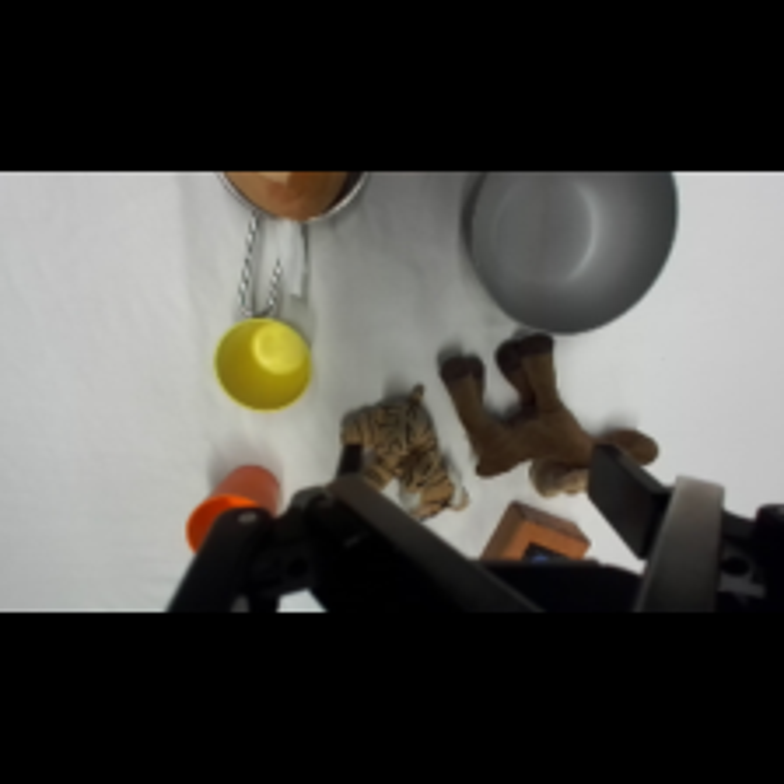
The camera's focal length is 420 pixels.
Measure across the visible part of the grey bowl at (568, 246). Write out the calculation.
True size ≈ 17.1 cm
Opposite edges: (467, 252), (666, 252)
Size in the image = 666 − 467 = 199 px
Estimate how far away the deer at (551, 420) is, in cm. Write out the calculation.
True size ≈ 17.3 cm
Opposite edges: (521, 337), (578, 491)
Size in the image = √((578 − 521)² + (491 − 337)²) = 164 px
Distance = focal length × true size / size in the image = 420 × 17.3 / 164 = 44.3 cm
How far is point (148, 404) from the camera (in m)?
0.438
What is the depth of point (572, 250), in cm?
41.8
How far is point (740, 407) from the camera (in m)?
0.490
